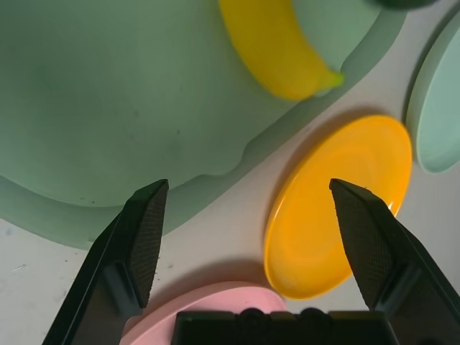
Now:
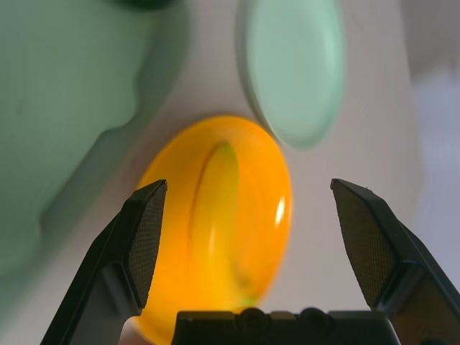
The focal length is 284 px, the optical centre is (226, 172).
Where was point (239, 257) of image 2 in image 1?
[339, 248]
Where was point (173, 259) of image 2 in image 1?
[299, 226]
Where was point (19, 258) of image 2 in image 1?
[212, 179]
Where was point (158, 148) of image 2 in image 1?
[328, 129]
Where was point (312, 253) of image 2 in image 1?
hidden
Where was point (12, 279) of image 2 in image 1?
[202, 193]
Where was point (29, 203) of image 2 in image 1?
[236, 139]
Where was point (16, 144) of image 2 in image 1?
[248, 91]
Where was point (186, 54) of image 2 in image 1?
[381, 54]
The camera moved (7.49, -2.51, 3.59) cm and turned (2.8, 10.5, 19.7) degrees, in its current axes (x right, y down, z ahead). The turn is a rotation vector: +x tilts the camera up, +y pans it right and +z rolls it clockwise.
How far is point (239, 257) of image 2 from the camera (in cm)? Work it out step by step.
Match in image 1: (339, 248)
Lens distortion: small
With the camera's turn undone = (339, 248) rotated by (-2.8, -10.5, -19.7) degrees = (304, 226)
Parallax in x = 304 - 239 = 65 px
Pixels from centre = 304 - 226 = 78 px
Depth = (focal length * move right - pixels from centre * move ahead) / parallax = (284 * 7.49 - 78 * 3.59) / 65 = (2127.16 - 280.02) / 65 = 1847.14 / 65 = 28.4 cm
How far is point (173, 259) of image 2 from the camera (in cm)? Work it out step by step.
Match in image 1: (299, 226)
Lens distortion: small
With the camera's turn undone = (299, 226) rotated by (-2.8, -10.5, -19.7) degrees = (263, 220)
Parallax in x = 263 - 173 = 90 px
Pixels from centre = 263 - 226 = 37 px
Depth = (focal length * move right - pixels from centre * move ahead) / parallax = (284 * 7.49 - 37 * 3.59) / 90 = (2127.16 - 132.83) / 90 = 1994.33 / 90 = 22.2 cm
